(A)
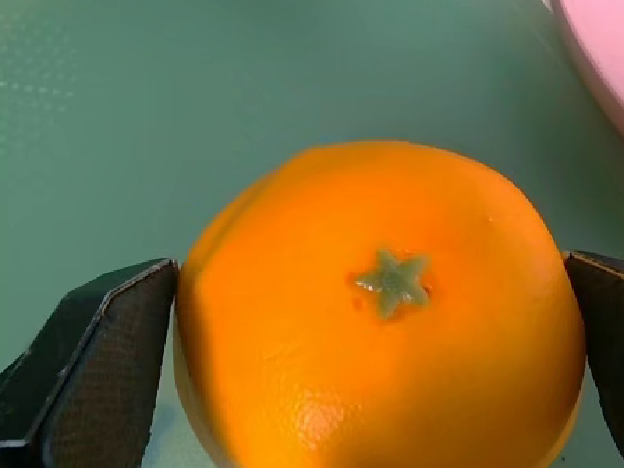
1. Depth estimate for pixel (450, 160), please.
about 9.2 cm
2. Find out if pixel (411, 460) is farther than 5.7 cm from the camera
yes
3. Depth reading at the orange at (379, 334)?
about 7.6 cm
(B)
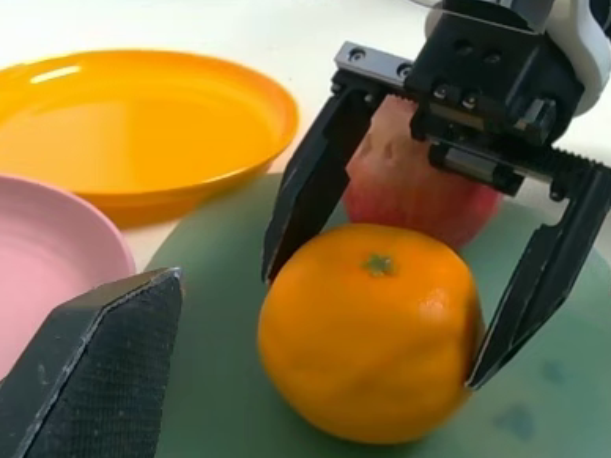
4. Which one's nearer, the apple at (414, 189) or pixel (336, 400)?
pixel (336, 400)
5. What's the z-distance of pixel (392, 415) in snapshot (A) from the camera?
about 7.4 cm
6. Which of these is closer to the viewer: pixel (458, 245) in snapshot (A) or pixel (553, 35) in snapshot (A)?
pixel (458, 245) in snapshot (A)
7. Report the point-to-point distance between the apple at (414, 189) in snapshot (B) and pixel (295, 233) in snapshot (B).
about 5.8 cm
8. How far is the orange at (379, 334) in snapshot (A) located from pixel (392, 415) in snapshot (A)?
about 1.1 cm
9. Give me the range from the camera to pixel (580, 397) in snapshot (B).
about 21.3 cm
